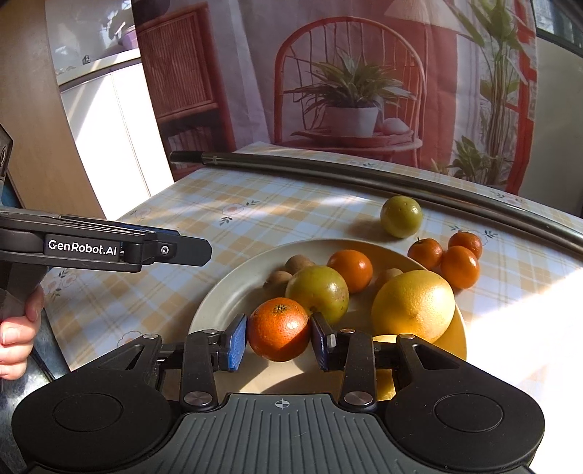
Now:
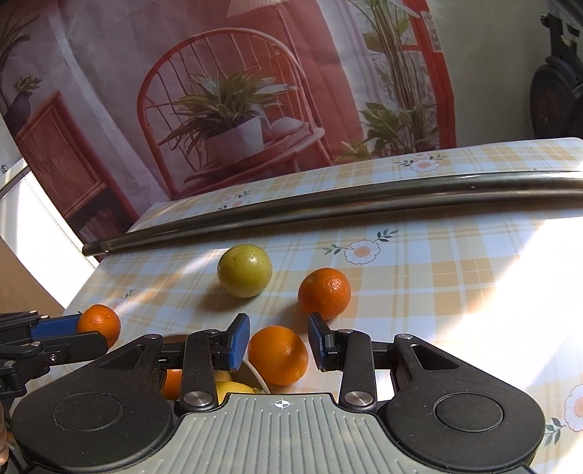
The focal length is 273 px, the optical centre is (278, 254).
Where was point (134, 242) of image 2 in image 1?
[252, 163]
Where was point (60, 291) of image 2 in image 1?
[104, 192]
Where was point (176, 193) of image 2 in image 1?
[280, 141]
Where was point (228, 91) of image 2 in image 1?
[362, 75]
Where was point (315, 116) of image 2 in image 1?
[420, 128]
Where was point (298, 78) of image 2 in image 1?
[420, 92]
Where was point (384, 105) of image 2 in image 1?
[475, 144]
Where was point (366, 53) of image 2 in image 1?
[478, 96]
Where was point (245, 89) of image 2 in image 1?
[376, 80]
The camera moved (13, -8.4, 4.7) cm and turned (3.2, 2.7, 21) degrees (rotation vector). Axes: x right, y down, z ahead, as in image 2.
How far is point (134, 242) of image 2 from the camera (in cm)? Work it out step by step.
Same point in image 1: (252, 163)
Lens distortion: too large to triangulate
Depth ≈ 42.7 cm
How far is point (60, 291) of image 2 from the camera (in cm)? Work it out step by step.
Same point in image 1: (104, 192)
Lens distortion: too large to triangulate
Depth ≈ 92.6 cm
